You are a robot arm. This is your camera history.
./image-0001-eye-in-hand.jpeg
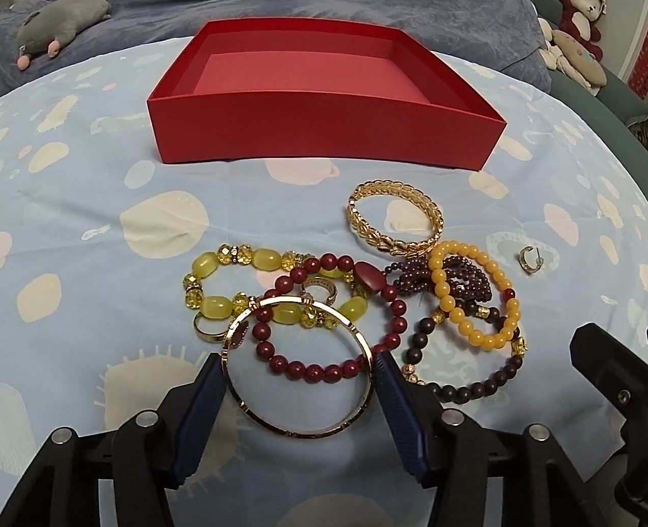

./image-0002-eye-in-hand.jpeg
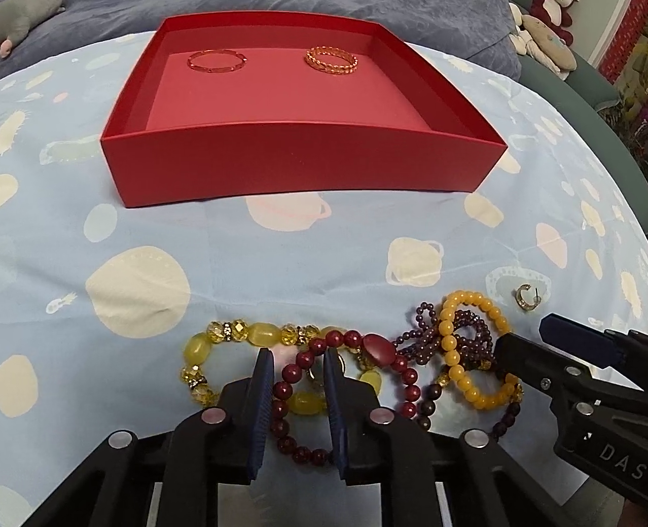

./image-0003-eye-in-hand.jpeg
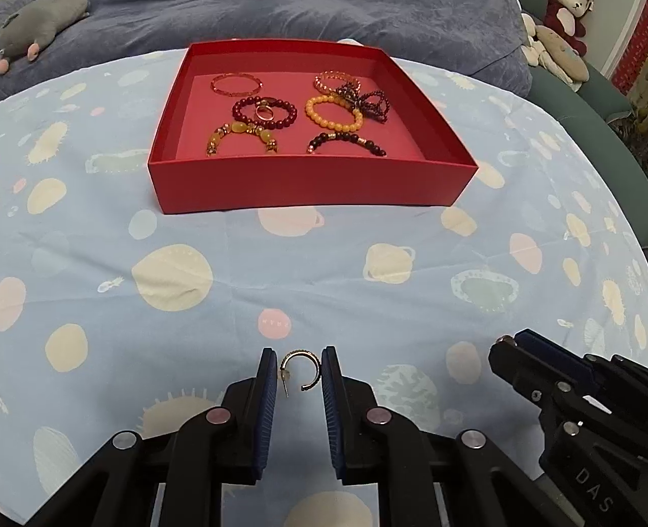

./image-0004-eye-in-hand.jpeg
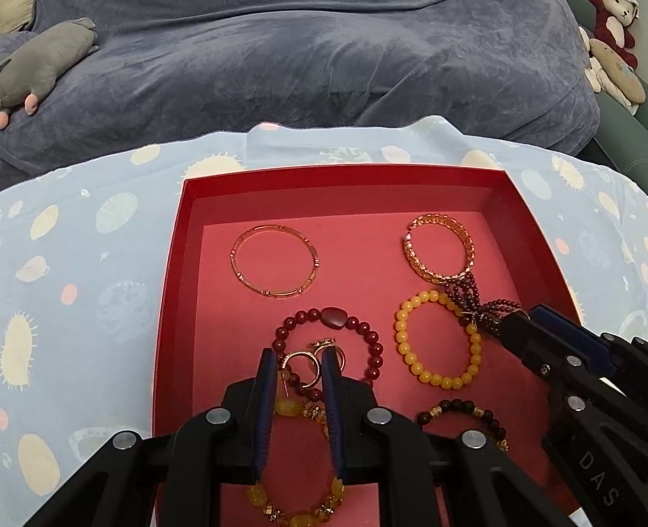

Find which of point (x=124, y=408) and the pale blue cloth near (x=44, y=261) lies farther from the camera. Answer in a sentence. That's the pale blue cloth near (x=44, y=261).
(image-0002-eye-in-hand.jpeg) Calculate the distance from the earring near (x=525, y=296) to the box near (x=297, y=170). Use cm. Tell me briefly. Estimated: 16.7cm.
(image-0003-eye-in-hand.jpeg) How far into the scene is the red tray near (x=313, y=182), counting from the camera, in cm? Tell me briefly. Roughly 20.8cm from the viewpoint.
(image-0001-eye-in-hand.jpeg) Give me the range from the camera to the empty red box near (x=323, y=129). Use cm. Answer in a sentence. The camera is 18.0cm from the empty red box near (x=323, y=129).
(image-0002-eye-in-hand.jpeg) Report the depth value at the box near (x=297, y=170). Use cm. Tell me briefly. About 16.0cm from the camera.
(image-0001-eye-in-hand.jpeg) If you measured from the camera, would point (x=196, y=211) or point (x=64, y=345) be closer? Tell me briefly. Point (x=64, y=345), it seems.
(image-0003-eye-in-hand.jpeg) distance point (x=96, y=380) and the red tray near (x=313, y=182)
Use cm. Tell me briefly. Roughly 18.9cm.
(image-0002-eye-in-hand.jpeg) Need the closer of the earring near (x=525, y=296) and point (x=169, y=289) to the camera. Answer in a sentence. The closer one is point (x=169, y=289).
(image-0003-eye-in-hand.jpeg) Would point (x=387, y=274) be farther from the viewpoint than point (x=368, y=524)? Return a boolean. True
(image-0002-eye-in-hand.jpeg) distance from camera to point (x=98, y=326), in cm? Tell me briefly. Around 11.4cm.
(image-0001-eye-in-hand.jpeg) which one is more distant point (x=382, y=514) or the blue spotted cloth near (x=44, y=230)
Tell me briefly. The blue spotted cloth near (x=44, y=230), I'd say.
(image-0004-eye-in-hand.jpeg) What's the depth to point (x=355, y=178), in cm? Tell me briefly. 20.8cm or so.
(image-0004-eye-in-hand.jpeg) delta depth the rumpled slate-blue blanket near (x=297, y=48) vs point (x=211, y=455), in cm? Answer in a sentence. Depth difference is 51.6cm.
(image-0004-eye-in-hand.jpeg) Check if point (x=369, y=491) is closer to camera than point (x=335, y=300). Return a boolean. True
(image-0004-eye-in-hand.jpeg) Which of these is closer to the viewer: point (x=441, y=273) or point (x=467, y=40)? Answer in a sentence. That would be point (x=441, y=273).
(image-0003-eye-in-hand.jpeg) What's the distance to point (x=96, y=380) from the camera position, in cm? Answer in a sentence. Point (x=96, y=380) sits about 13.7cm away.
